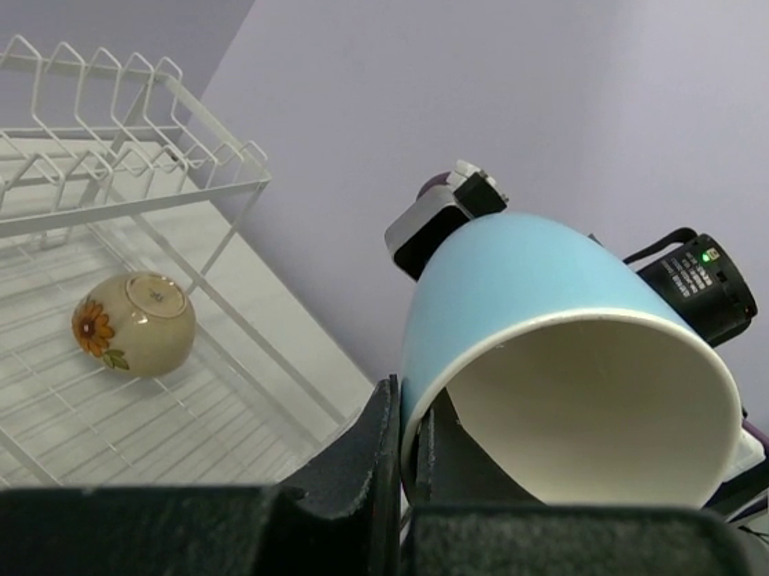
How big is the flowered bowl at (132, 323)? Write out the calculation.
Actual span ≈ 10.1 cm
Edges: (133, 273), (133, 374)
Span in the image = 374 - 273 = 101 px
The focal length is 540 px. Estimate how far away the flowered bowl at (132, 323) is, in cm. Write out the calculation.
Distance from the camera = focal length · actual span / span in the image = 540 · 10.1 / 101 = 54.0 cm
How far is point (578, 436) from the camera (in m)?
0.17
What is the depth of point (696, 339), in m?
0.11
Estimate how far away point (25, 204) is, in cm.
62.9
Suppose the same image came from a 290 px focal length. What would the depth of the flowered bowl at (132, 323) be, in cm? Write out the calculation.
Distance from the camera = focal length · actual span / span in the image = 290 · 10.1 / 101 = 29.0 cm
